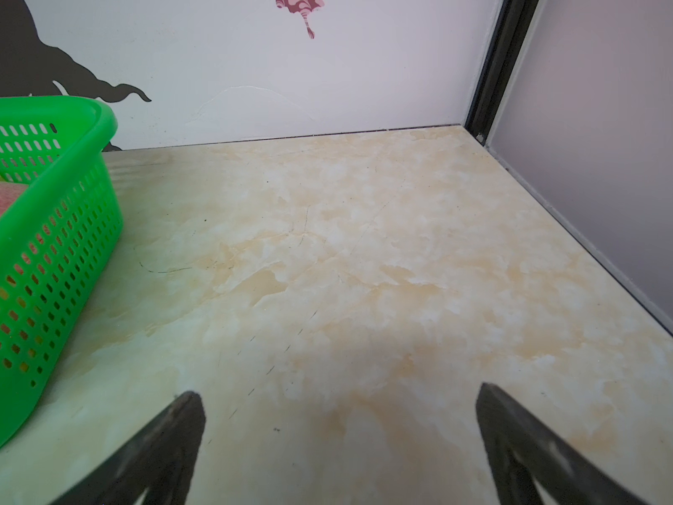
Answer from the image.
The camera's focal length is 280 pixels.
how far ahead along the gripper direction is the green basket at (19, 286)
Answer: 6.1 centimeters
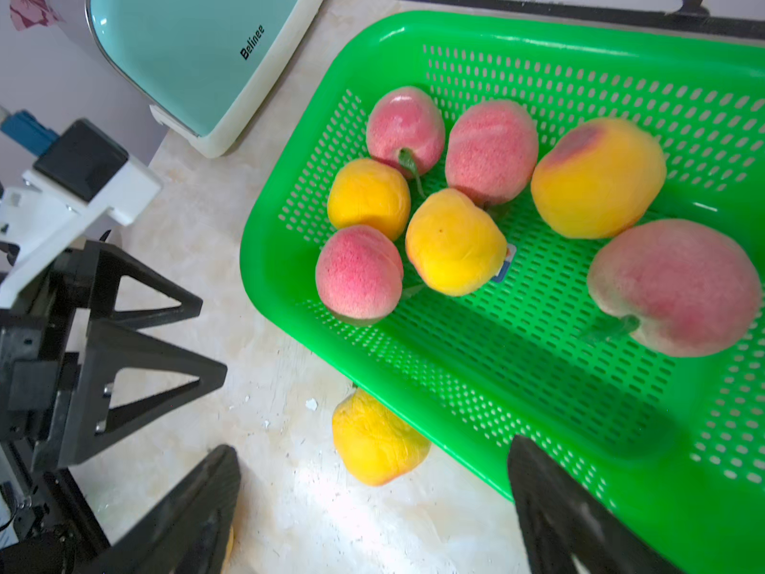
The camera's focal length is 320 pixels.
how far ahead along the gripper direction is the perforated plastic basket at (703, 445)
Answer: 7.8 centimeters
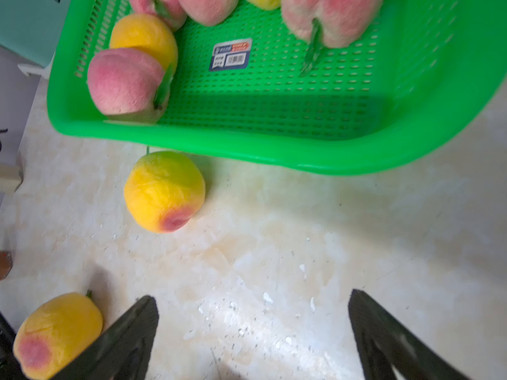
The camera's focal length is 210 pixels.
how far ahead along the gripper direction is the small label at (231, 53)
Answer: 23.4 centimeters
